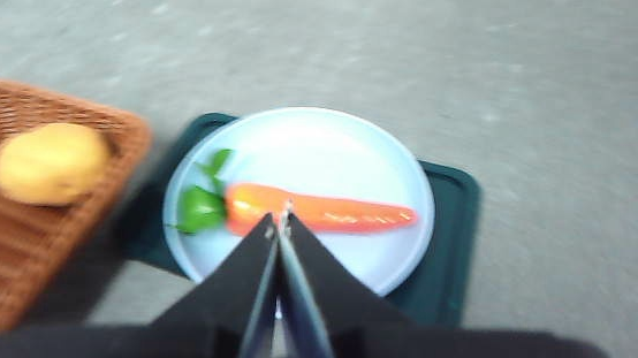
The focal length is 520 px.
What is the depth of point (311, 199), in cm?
38.7
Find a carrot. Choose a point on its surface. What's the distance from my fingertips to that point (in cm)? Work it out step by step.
Where the fingertips would meet: at (282, 250), depth ≈ 12.3 cm
Carrot: at (321, 208), depth ≈ 38.3 cm
Forward = object depth - fingertip depth = 38.3 - 12.3 = 26.0 cm
Right of the fingertips ≈ 3.1 cm
Down from the fingertips ≈ 3.1 cm
Total distance = √(forward² + right² + down²) = √(26.0² + 3.1² + 3.1²) = 26.4 cm
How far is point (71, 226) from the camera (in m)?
0.349
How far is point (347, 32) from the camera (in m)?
0.602
